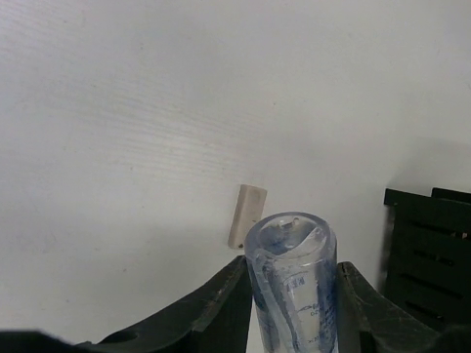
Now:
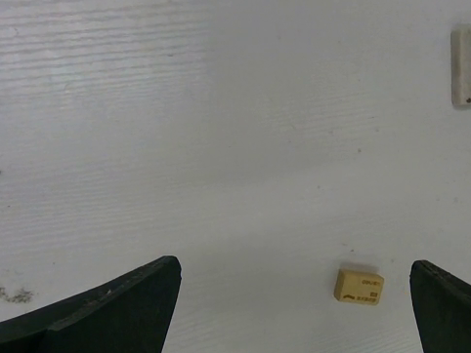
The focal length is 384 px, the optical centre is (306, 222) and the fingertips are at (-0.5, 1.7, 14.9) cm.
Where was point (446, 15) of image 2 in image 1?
[241, 169]
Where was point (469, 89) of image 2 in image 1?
[243, 236]
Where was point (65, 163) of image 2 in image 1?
out of view
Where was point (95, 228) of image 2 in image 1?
out of view
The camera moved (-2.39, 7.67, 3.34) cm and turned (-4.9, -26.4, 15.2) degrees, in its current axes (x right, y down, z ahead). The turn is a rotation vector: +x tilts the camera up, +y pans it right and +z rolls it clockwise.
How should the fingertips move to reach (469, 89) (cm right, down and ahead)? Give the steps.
In image 1: (243, 236)
Lens distortion: small
With the camera's turn undone = (243, 236) rotated by (4.9, 26.4, -15.2) degrees = (424, 195)
Disparity in y = 195 - 89 = 106 px
Pixels from centre = 195 - 222 = -27 px
Depth = (focal length * move down - pixels from centre * move ahead) / disparity = (384 * 7.67 - (-27) * 3.34) / 106 = (2945.28 - (-90.18)) / 106 = 3035.46 / 106 = 28.6 cm
Right of the camera: about 12.3 cm
Down from the camera: about -10.1 cm
From the fingertips = (right, down, depth) - fingertips = (12.3, -10.1, 28.6) - (-0.5, 1.7, 14.9) = (12.8, -11.8, 13.7) cm
Between the fingers? no
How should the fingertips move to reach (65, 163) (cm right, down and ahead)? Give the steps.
In image 1: out of view, so can't triangulate
Estimated depth: about 22.0 cm
Right of the camera: about -14.0 cm
Down from the camera: about -3.4 cm
From the fingertips = (right, down, depth) - fingertips = (-14.0, -3.4, 22.0) - (-0.5, 1.7, 14.9) = (-13.5, -5.1, 7.1) cm
Between the fingers? no
